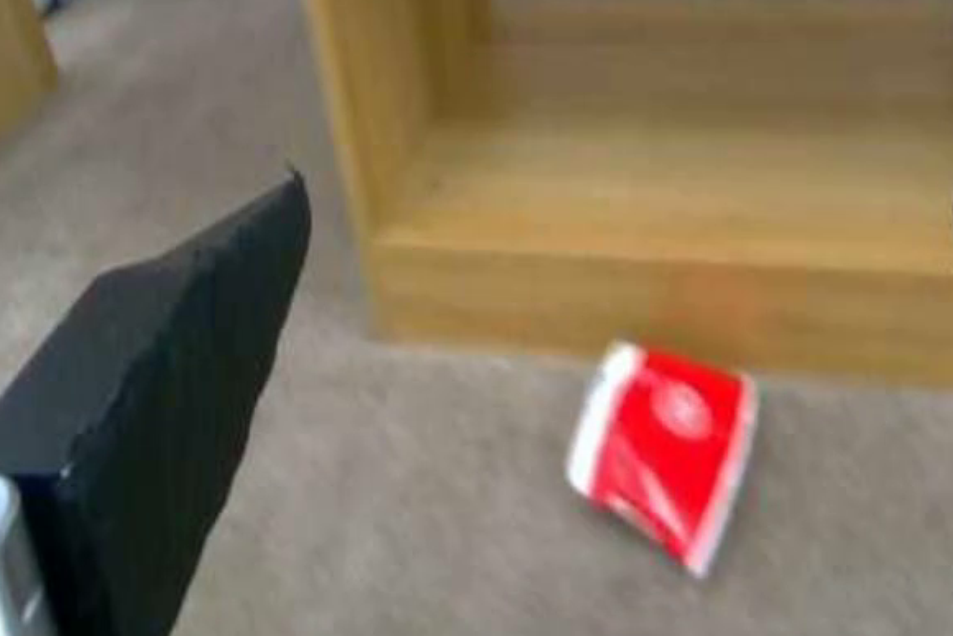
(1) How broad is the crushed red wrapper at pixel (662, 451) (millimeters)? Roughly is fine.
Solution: 127
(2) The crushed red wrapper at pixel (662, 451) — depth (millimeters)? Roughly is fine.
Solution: 582
